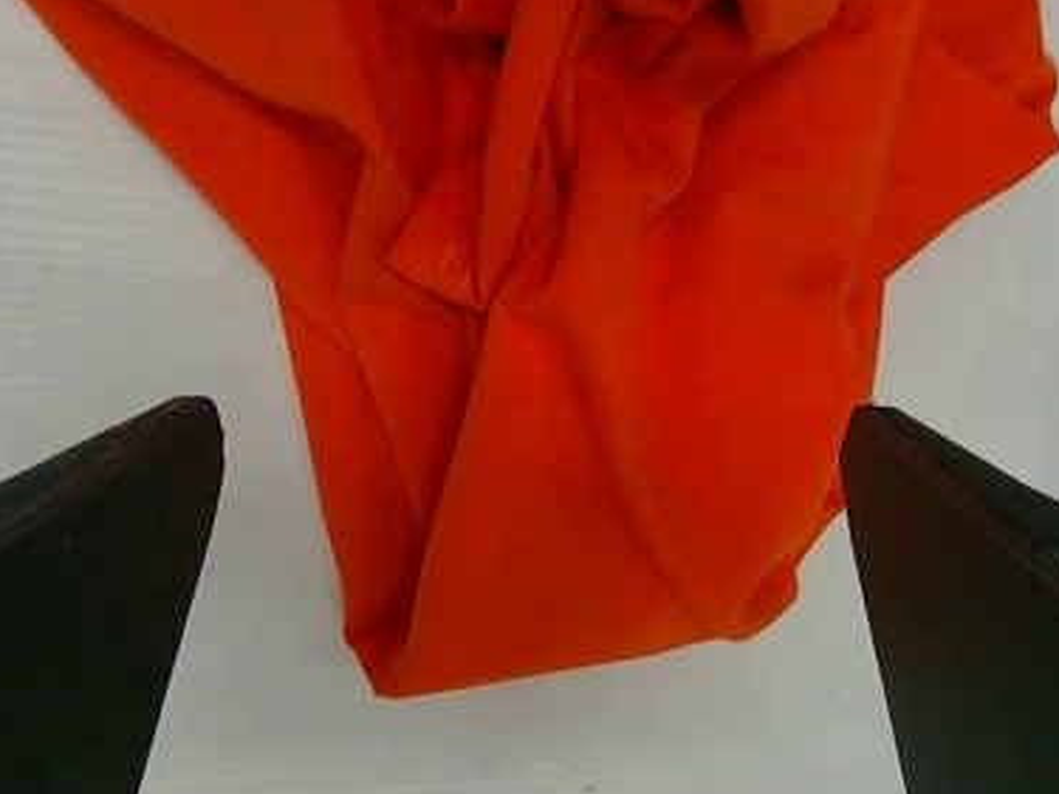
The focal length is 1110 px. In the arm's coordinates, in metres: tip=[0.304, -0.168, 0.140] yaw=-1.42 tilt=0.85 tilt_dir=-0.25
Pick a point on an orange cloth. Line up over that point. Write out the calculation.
Orange cloth: at (583, 43)
Going straight down, the gripper lands at: (349, 325)
Gap right in the image ~ 0.040 m
Gap up in the image ~ 0.060 m
Image right, in the arm's axes = (cos(yaw), sin(yaw)) = (cos(-1.42), sin(-1.42)) = (0.150, -0.989)
Image up, in the arm's axes = (-sin(yaw), cos(yaw)) = (0.989, 0.150)
Move = gap right * image right + gap up * image up = 0.040 * (0.150, -0.989) + 0.060 * (0.989, 0.150) = (0.065, -0.031) m
Target = tip + move = (0.304, -0.168) + (0.065, -0.031) = (0.369, -0.199) m
Distance to move = sqrt(0.065**2 + (-0.031)**2) = 0.072 m
Lined up before moving (within 0.02 m)? 0.072 >= 0.02, so no
